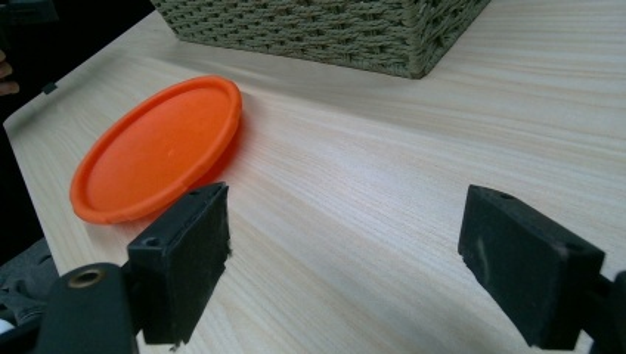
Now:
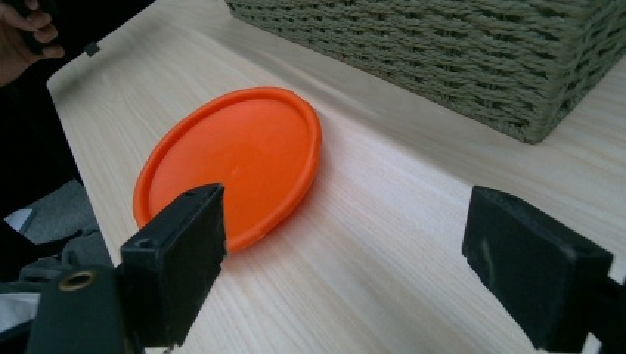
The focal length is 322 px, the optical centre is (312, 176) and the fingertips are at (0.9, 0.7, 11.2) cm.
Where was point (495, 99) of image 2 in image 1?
[379, 43]
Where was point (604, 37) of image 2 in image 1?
out of view
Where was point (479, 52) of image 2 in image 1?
[354, 3]
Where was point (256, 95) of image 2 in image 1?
[188, 87]
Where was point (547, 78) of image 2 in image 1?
[403, 8]
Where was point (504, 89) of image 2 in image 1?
[382, 32]
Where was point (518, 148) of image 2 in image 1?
[409, 84]
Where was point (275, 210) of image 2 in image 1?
[194, 165]
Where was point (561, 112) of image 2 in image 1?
[439, 50]
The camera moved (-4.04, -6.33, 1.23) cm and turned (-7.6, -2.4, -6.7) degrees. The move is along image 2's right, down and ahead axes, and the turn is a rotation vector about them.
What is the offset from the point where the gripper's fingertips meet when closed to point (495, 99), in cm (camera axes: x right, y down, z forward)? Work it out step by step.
Match in image 1: (379, 43)
Lens distortion: small
Corrected for the turn = (379, 43) rotated by (7.6, 2.4, 6.7) degrees = (417, -1)
Disparity in y = -1 - 99 = -100 px
Pixels from centre = -1 - 176 = -177 px
Depth = (focal length * move down - pixels from centre * move ahead) / disparity = (322 * (-6.33) - (-177) * 1.23) / (-100) = (-2038.26 - (-217.71)) / (-100) = -1820.55 / (-100) = 18.2 cm
Right of the camera = (x - centre x) * depth / focal length = (495 - 312) * 18.2 / 322 = 10.3 cm
Down from the camera = (y - centre y) * depth / focal length = (99 - 176) * 18.2 / 322 = -4.4 cm
Offset = (right, down, depth) - fingertips = (10.3, -4.4, 18.2) - (0.9, 0.7, 11.2) = (9.4, -5.1, 7.0) cm
Would the fingertips close on that exact spot? no
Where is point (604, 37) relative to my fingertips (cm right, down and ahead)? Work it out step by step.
Match in image 1: out of view, so can't triangulate
Estimated depth: about 15.8 cm
Right of the camera = (x - centre x) * depth / focal length = (604 - 312) * 15.8 / 322 = 14.3 cm
Down from the camera = (y - centre y) * depth / focal length = (37 - 176) * 15.8 / 322 = -6.8 cm
Offset = (right, down, depth) - fingertips = (14.3, -6.8, 15.8) - (0.9, 0.7, 11.2) = (13.4, -7.5, 4.6) cm
Would the fingertips close on that exact spot? no
